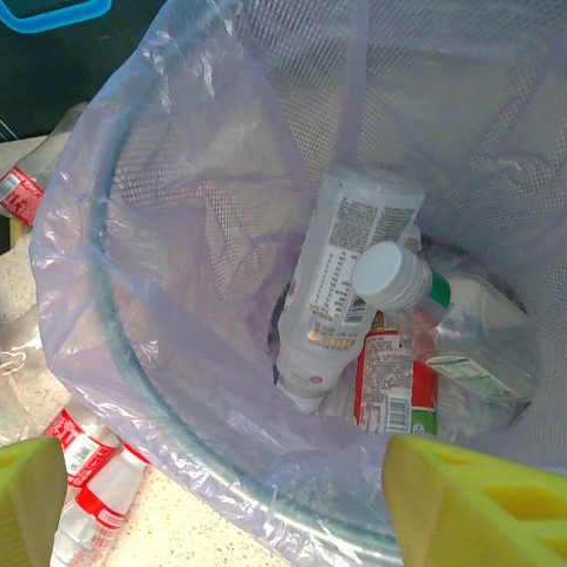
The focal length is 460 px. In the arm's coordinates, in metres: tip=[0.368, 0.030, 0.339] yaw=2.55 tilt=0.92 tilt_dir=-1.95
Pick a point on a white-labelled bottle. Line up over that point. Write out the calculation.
White-labelled bottle: at (92, 519)
Where the gripper would land: (270, 472)
Offset right in the image ≈ -0.196 m
Offset up in the image ≈ -0.020 m
Image right, in the arm's axes = (cos(yaw), sin(yaw)) = (cos(2.55), sin(2.55)) = (-0.830, 0.558)
Image up, in the arm's axes = (-sin(yaw), cos(yaw)) = (-0.558, -0.830)
Move = offset right · image right + offset up · image up = -0.196 · (-0.830, 0.558) + (-0.020) · (-0.558, -0.830) = (0.174, -0.093) m
New position = tip + move = (0.368, 0.030) + (0.174, -0.093) = (0.542, -0.063) m
Distance to move = √(0.174² + (-0.093)²) = 0.197 m
Lined up to begin with (within 0.02 m)? 0.197 ≥ 0.02, so no
